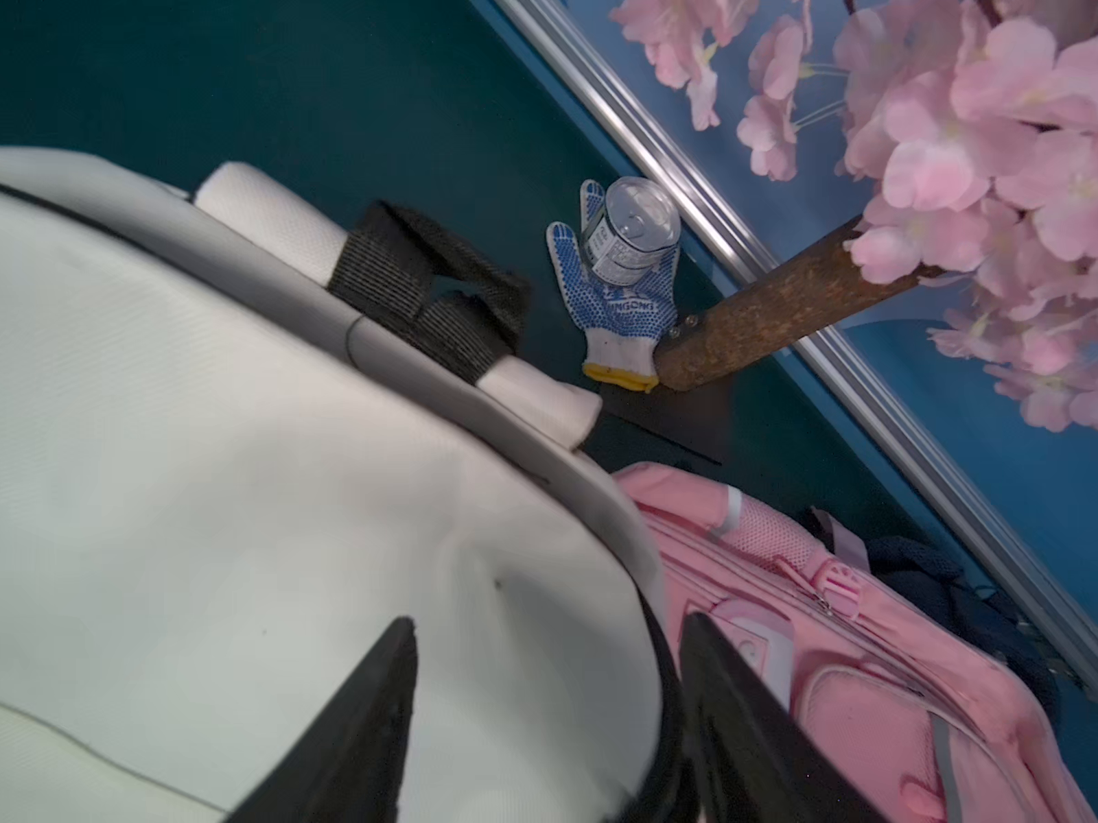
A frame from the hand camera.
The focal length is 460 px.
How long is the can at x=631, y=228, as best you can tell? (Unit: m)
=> 0.105 metres
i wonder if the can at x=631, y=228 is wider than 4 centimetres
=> Yep
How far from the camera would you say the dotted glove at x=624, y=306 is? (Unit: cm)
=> 45.6 centimetres
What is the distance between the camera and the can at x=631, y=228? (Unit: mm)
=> 429 millimetres
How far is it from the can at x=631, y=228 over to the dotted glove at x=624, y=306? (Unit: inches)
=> 2.7 inches
